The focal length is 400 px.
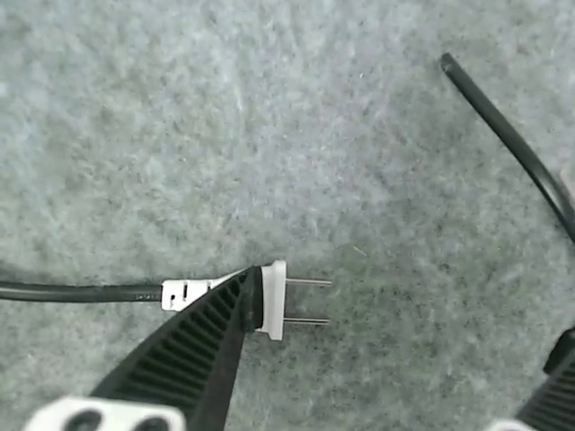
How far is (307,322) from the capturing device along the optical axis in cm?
13.8

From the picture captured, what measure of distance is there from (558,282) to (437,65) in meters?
0.095

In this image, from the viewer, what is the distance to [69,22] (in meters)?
0.128

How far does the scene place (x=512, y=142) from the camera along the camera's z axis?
6.13 inches

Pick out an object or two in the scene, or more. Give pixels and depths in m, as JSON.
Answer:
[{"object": "plug", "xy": [274, 301], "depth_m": 0.132}]

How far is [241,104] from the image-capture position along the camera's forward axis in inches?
5.39

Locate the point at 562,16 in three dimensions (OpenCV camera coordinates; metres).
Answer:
(0.108, -0.081, 0.163)

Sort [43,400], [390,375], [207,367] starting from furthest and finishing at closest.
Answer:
[390,375] > [43,400] > [207,367]

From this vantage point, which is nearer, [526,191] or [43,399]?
[43,399]

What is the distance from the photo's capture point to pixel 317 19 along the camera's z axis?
14.3 centimetres

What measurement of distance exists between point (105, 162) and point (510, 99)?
148 mm

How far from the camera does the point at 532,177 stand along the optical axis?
0.157 meters

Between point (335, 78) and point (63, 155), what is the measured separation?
0.304ft

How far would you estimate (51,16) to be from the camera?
0.127 m

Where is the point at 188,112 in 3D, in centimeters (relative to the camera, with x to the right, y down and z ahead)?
(-3.6, -3.4, 13.4)

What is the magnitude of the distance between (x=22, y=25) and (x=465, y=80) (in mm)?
152

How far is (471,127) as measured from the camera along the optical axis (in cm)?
15.3

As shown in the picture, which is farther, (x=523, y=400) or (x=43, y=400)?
(x=523, y=400)
